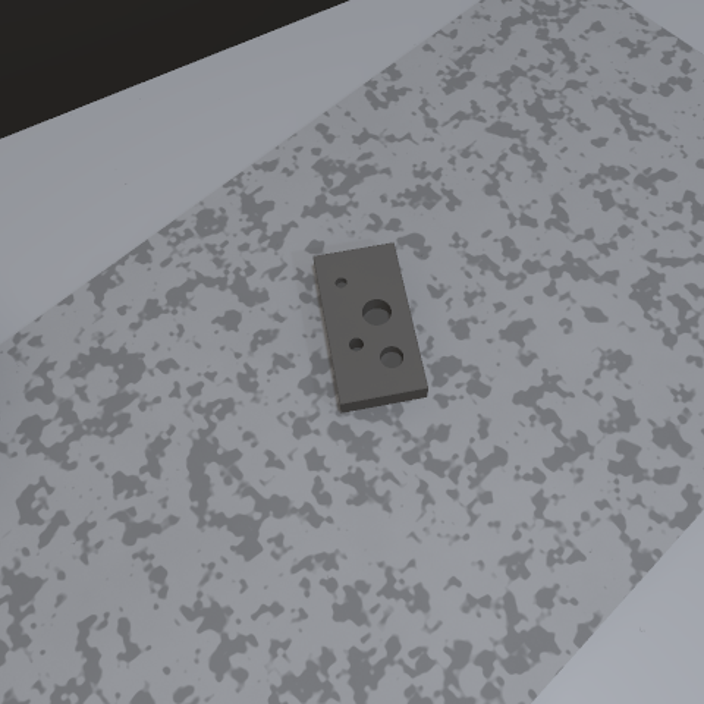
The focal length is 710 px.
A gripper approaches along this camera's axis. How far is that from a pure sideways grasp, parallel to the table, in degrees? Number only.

66

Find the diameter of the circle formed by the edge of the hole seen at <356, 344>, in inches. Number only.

0.3

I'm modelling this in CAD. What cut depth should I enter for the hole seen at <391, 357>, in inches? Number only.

0.3

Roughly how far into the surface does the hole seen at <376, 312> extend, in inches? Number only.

0.4

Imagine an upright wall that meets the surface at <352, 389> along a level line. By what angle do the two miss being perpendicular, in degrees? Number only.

0

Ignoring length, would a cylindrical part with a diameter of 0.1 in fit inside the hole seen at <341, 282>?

Yes.

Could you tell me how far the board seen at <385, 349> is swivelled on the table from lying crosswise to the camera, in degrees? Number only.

80

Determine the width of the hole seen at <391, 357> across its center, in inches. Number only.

0.4

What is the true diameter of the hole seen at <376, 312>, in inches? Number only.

0.5

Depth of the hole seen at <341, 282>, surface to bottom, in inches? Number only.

0.2

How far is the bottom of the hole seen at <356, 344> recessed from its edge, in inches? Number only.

0.4

